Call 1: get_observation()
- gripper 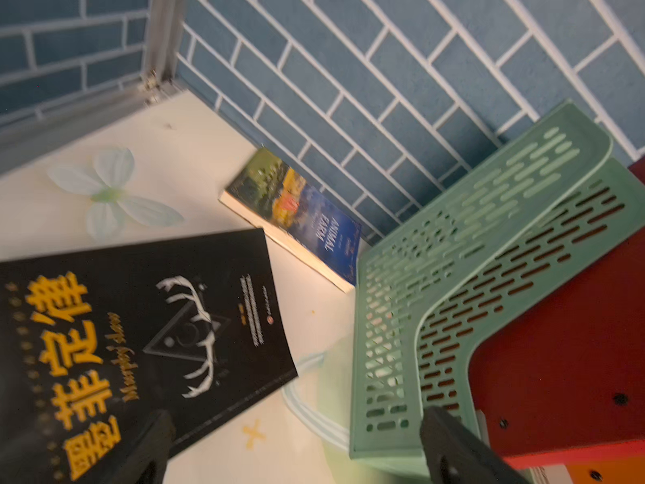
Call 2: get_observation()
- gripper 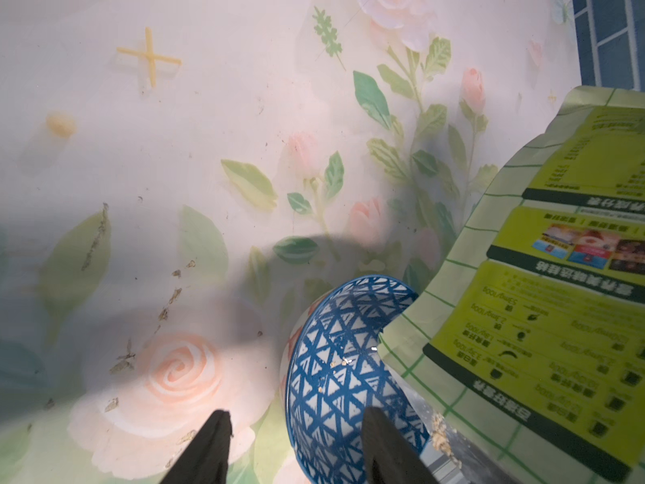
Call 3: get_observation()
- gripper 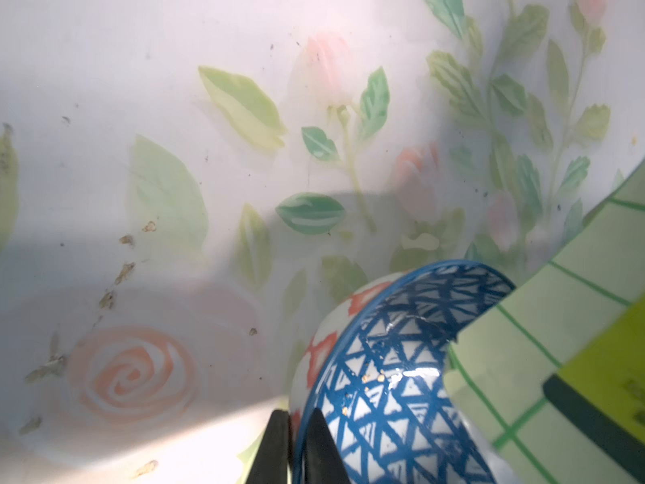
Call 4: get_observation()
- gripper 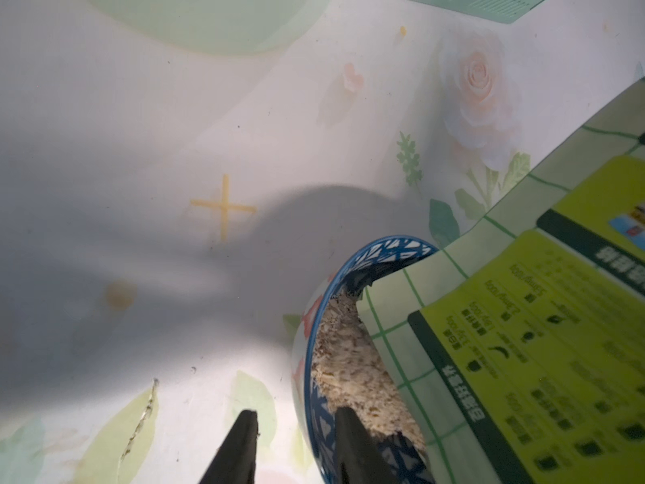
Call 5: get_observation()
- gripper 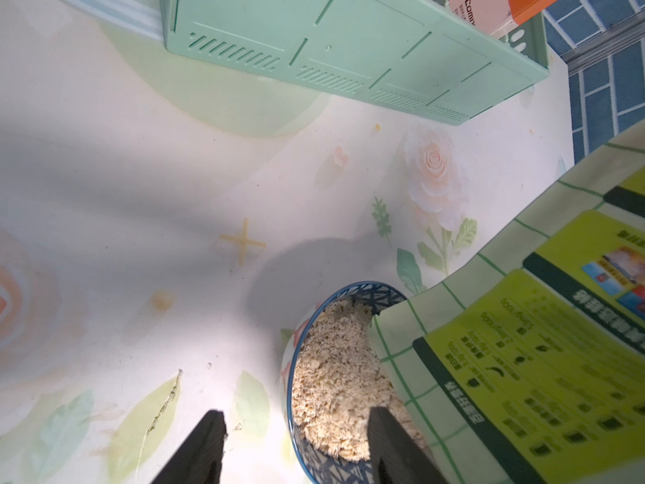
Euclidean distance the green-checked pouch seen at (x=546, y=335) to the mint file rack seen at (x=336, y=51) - 203 millimeters
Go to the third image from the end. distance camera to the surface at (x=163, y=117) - 109 millimeters
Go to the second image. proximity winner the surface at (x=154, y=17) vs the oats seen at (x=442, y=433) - The oats seen at (x=442, y=433)
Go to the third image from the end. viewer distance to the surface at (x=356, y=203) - 152 millimeters
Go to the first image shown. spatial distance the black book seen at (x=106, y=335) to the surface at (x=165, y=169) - 221 millimeters
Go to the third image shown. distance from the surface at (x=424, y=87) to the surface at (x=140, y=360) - 200 millimeters
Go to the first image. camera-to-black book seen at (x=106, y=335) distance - 166 millimeters
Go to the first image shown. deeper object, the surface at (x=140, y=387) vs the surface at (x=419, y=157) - The surface at (x=419, y=157)
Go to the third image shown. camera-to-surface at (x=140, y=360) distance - 105 millimeters
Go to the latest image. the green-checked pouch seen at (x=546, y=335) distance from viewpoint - 140 millimeters
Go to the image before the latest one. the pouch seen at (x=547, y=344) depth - 99 millimeters
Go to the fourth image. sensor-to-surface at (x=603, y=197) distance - 106 millimeters
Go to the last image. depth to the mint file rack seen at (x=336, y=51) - 199 millimeters
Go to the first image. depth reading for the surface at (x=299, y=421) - 259 millimeters
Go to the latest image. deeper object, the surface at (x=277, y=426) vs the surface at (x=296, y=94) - The surface at (x=296, y=94)
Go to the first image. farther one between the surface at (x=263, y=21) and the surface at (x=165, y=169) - The surface at (x=263, y=21)
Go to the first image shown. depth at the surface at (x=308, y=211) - 431 millimeters
